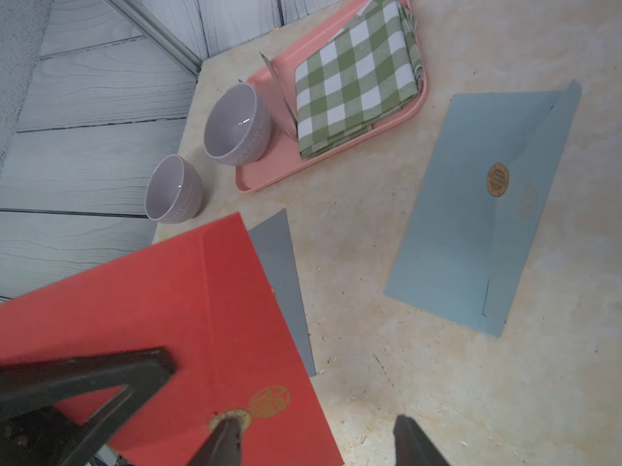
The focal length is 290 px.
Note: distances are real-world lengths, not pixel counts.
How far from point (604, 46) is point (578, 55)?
1.8 centimetres

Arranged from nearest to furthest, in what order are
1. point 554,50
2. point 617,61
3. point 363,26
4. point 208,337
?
point 208,337 → point 617,61 → point 554,50 → point 363,26

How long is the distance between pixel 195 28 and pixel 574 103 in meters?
0.664

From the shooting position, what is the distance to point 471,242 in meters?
0.276

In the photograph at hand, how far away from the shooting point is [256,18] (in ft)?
1.896

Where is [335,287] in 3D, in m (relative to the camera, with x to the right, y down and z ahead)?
(0.029, 0.063, 0.344)

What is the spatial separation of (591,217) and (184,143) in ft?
2.153

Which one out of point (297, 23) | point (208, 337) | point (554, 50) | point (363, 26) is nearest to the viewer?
point (208, 337)

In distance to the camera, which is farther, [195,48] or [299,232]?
[195,48]

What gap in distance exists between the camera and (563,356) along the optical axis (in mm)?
215

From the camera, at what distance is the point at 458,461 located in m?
0.230

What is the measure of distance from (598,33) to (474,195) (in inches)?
6.47

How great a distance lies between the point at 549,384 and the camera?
0.703 feet

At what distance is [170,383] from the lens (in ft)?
0.412

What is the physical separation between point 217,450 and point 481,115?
0.348 m

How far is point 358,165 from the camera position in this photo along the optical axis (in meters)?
0.373

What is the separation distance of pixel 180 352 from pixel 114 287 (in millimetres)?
36

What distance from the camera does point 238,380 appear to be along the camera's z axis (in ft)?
0.449

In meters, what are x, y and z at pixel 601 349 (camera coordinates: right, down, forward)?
(0.217, 0.081, 0.205)

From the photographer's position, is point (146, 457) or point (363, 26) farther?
point (363, 26)

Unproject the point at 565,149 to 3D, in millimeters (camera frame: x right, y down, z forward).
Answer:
(223, -67, 256)

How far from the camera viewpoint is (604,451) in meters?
0.188

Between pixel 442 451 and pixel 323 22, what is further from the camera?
pixel 323 22
